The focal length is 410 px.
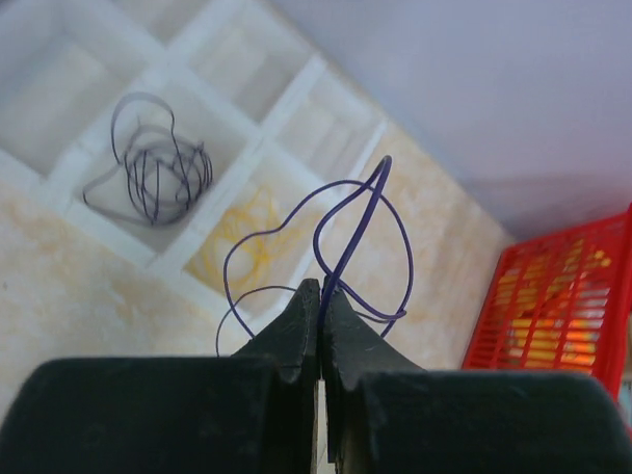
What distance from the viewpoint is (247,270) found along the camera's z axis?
1.619 ft

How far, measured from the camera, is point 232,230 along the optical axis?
0.491 metres

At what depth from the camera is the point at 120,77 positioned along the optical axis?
458 mm

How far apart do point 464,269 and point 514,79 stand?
30.6cm

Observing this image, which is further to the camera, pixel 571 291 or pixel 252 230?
pixel 571 291

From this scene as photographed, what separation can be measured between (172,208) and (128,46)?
0.559 ft

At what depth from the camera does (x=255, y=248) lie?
501mm

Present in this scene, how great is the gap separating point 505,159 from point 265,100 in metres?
0.387

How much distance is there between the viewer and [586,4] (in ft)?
1.369

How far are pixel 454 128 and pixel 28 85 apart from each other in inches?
21.99

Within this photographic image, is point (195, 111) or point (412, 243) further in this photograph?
point (412, 243)

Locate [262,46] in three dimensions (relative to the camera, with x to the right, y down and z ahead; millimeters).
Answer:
(-72, -258, 546)

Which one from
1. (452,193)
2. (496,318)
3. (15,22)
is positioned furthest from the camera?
(452,193)

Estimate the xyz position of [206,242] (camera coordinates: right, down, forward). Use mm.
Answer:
(-128, 7, 474)

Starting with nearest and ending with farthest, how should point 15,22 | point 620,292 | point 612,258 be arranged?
point 15,22
point 620,292
point 612,258

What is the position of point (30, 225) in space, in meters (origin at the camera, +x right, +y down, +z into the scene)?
(-0.282, -0.012, 0.399)

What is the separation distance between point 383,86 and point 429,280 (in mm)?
312

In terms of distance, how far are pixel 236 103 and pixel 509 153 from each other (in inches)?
16.51

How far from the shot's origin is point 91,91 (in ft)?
1.456

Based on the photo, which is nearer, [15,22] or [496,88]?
[15,22]

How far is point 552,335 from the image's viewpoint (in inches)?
21.15

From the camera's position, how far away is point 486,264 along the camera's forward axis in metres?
0.713

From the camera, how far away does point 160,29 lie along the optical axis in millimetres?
491
